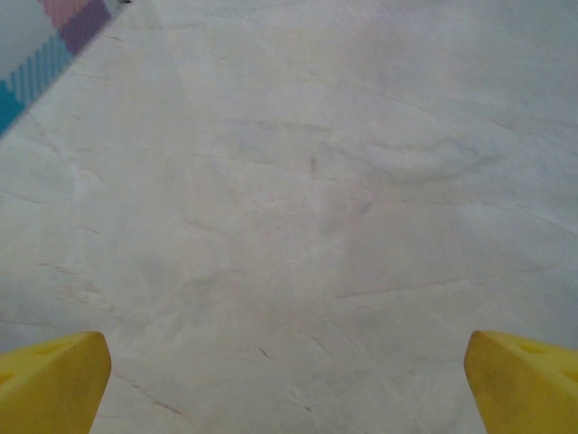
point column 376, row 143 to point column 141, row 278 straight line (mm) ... 151
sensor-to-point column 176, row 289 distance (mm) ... 170
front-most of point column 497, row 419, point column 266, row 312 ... point column 497, row 419
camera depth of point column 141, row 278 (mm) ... 175
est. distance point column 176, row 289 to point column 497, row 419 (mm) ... 135
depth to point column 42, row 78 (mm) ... 348
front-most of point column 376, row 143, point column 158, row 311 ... point column 158, row 311
